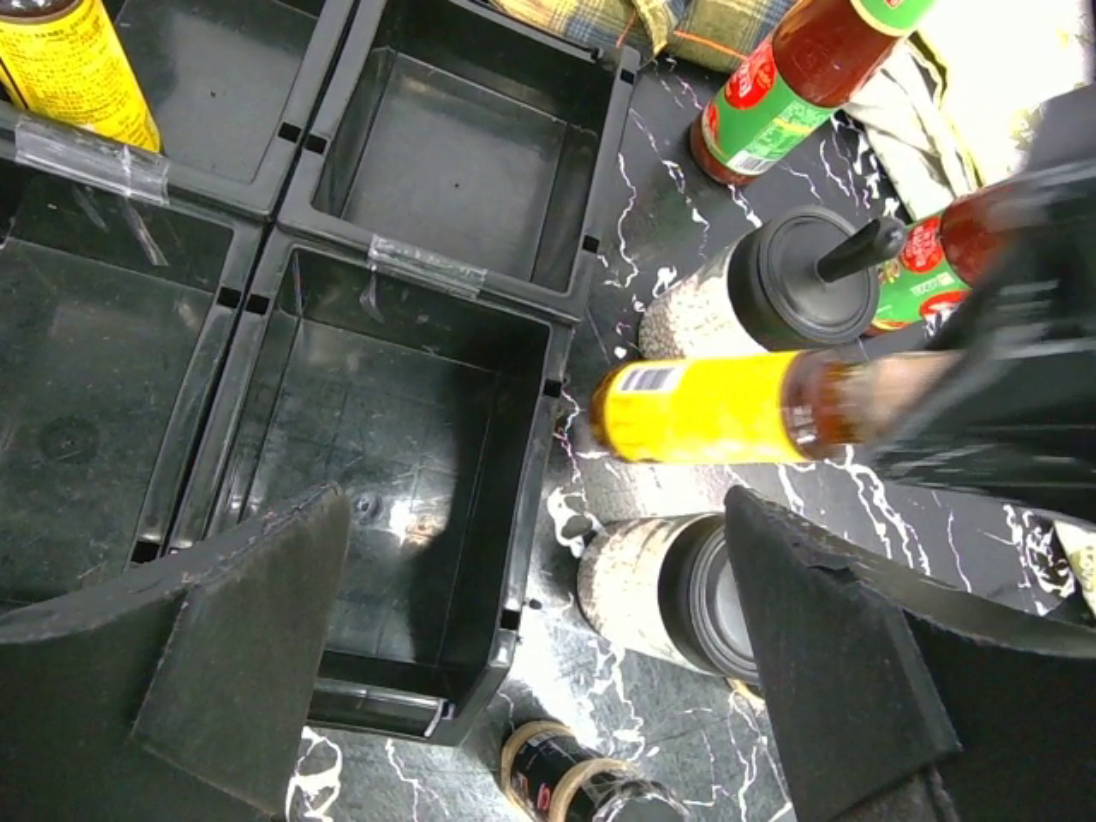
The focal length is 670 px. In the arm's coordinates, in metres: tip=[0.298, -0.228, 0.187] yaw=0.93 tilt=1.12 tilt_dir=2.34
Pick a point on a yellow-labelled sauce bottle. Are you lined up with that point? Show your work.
Yellow-labelled sauce bottle: at (65, 69)
Where the gripper would land if it went straight down: (425, 538)
Offset right in the picture ≈ -0.138 m
Offset up in the picture ≈ 0.142 m
Picture right, in the arm's axes = (cos(yaw), sin(yaw)) = (cos(0.93), sin(0.93)) = (0.598, 0.802)
Picture up, in the arm's axes = (-sin(yaw), cos(yaw)) = (-0.802, 0.598)
Move = offset right × picture right + offset up × picture up = -0.138 × (0.598, 0.802) + 0.142 × (-0.802, 0.598) = (-0.196, -0.026) m
Target = tip + move = (0.298, -0.228) + (-0.196, -0.026) = (0.102, -0.254) m
Length of the move = √((-0.196)² + (-0.026)²) = 0.198 m
Lined up (within 0.02 m)? 0.198 ≥ 0.02, so no
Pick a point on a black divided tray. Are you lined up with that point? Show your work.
Black divided tray: at (463, 146)
Where the gripper would land if it went straight down: (425, 538)
Offset right in the picture ≈ 0.007 m
Offset up in the picture ≈ 0.205 m
Picture right, in the arm's axes = (cos(yaw), sin(yaw)) = (cos(0.93), sin(0.93)) = (0.598, 0.802)
Picture up, in the arm's axes = (-sin(yaw), cos(yaw)) = (-0.802, 0.598)
Move = offset right × picture right + offset up × picture up = 0.007 × (0.598, 0.802) + 0.205 × (-0.802, 0.598) = (-0.160, 0.128) m
Target = tip + move = (0.298, -0.228) + (-0.160, 0.128) = (0.138, -0.100) m
Length of the move = √((-0.160)² + 0.128²) = 0.205 m
Lined up (within 0.02 m)? 0.205 ≥ 0.02, so no
